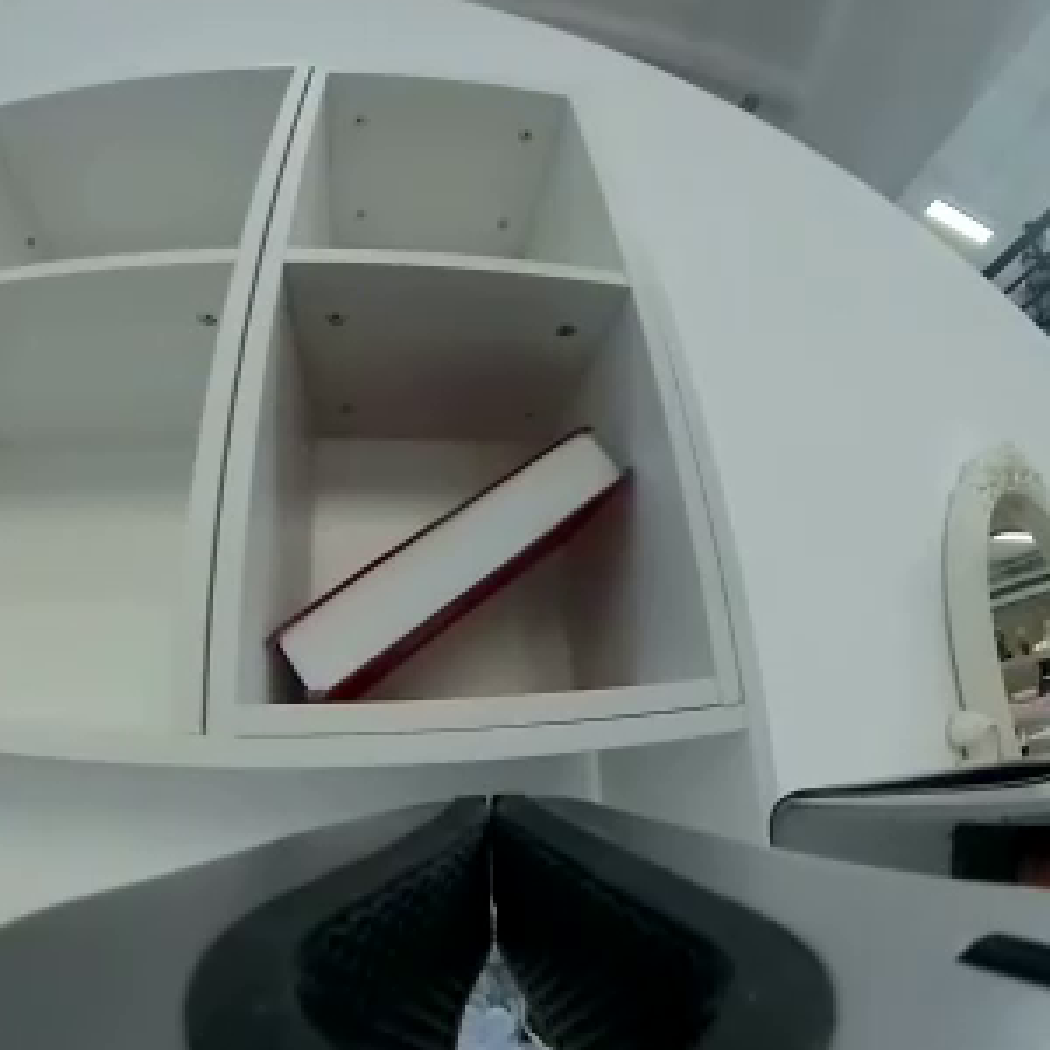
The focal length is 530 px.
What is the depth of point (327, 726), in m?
0.238
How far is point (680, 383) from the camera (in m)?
0.342
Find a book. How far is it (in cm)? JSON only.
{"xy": [449, 561], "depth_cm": 33.2}
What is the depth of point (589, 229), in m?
0.434
